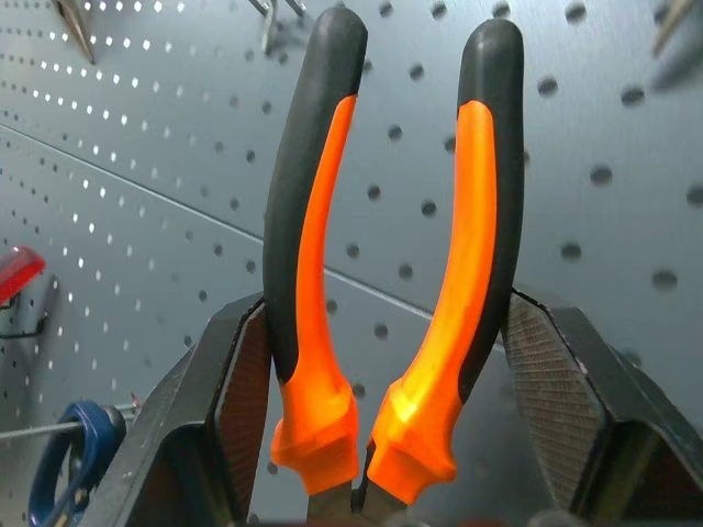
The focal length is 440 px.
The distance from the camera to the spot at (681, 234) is 11.7 centimeters.
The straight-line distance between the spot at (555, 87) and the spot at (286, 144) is 10.3 centimeters.
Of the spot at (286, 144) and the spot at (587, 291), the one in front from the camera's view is the spot at (286, 144).
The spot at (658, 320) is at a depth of 11.7 centimeters.
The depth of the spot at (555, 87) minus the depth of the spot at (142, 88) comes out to -12.2 centimeters.
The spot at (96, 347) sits 24.8 centimeters from the camera.
